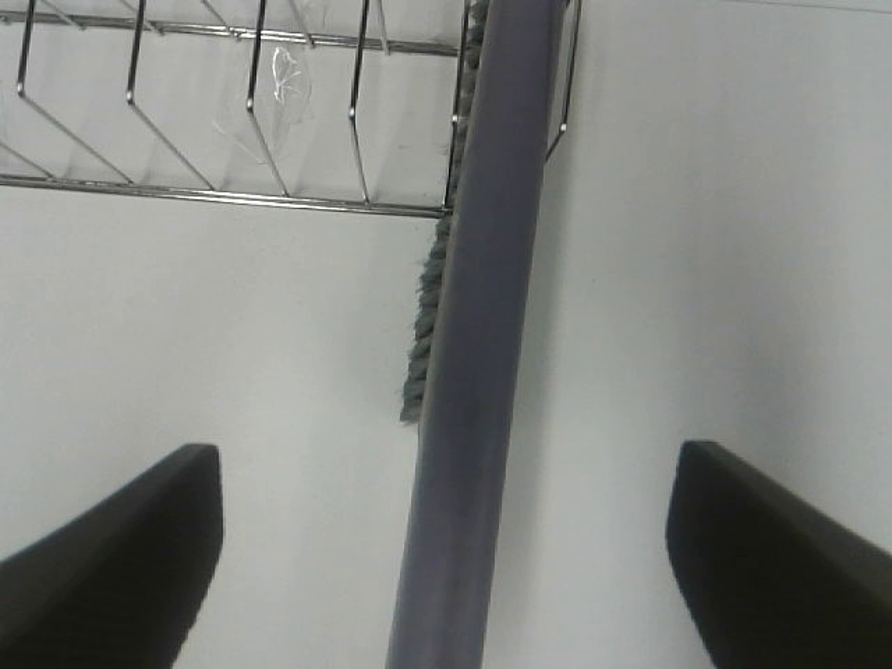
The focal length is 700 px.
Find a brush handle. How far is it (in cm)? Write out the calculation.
Pixel: (466, 418)
Endpoints: (436, 329), (520, 340)
Size in pixels = sqrt((520 - 436)**2 + (340 - 329)**2) = 85 px
True size ~ 3.2 cm
Depth = focal length * true size / size in pixels = 700 * 3.2 / 85 = 26.4 cm
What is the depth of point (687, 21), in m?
0.365
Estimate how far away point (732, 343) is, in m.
0.352
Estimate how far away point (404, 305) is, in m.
0.346
